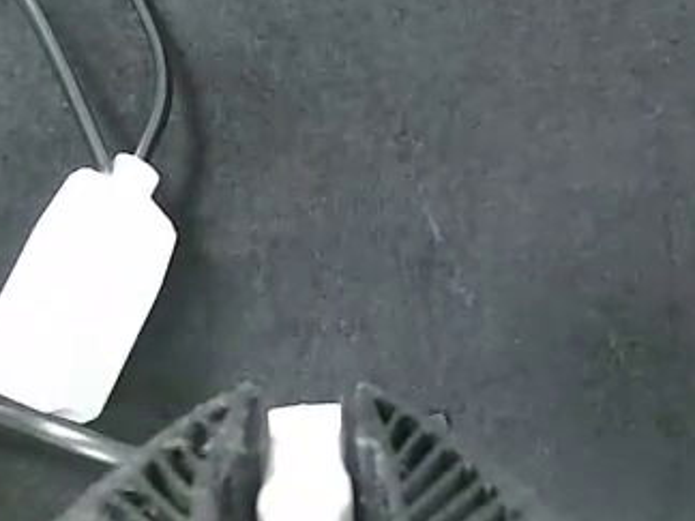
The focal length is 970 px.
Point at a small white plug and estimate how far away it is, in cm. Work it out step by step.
Location: (307, 515)
Edges: (256, 519), (352, 511)
Size in pixels = sqrt((352 - 256)^2 + (519 - 511)^2) = 96 px
Physical size: about 1.2 cm
Depth = focal length * physical size / size in pixels = 970 * 1.2 / 96 = 12.1 cm
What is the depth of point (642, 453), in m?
0.210
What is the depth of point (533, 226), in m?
0.222
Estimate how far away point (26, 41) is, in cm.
23.6
